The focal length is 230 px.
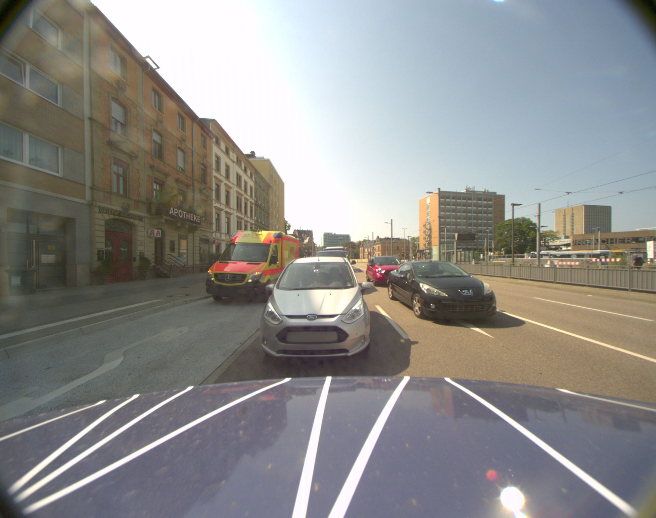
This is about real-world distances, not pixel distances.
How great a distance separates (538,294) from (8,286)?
2126cm

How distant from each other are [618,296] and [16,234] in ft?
81.9

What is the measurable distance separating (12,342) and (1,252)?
30.7 ft

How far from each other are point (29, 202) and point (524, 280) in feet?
83.5

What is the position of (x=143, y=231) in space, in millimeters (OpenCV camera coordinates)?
(-12933, -2079, 16047)

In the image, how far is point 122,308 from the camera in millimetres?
6865

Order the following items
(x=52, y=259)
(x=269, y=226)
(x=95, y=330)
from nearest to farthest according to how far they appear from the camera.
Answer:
(x=95, y=330)
(x=52, y=259)
(x=269, y=226)

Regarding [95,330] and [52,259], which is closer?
[95,330]

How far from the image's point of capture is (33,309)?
6982mm

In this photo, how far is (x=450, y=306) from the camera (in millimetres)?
4842

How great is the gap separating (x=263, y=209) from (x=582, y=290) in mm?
42689

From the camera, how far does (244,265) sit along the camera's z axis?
7855 mm

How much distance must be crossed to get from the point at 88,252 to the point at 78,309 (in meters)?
7.84

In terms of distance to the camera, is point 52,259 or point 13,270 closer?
point 13,270

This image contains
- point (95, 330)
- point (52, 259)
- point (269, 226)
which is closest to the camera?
point (95, 330)

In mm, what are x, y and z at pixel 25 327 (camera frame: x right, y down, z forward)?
(-6609, 1444, 5014)

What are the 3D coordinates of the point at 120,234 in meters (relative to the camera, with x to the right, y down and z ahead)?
(-13.23, -1.71, 14.60)

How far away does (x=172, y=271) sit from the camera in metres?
18.0

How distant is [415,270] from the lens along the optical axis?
6.79 m

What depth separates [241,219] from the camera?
110 ft

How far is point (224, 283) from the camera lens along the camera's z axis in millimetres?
7207

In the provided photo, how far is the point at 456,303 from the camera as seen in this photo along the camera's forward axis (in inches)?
192
